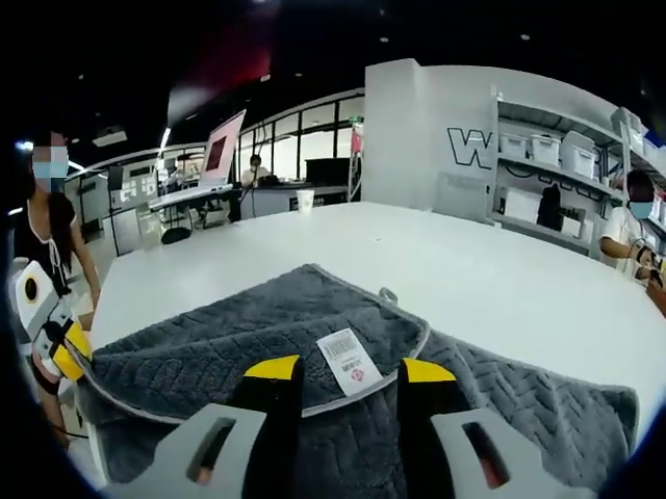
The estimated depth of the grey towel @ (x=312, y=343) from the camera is 17.7 cm.
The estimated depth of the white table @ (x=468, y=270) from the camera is 36.0 cm.
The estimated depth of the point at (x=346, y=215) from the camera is 79.7 cm.
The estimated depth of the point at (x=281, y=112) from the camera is 410.8 cm.
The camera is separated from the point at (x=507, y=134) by 135.7 cm.
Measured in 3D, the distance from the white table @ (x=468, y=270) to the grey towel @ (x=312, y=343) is 31.9 cm.
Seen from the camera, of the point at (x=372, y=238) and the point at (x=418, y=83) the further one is the point at (x=418, y=83).
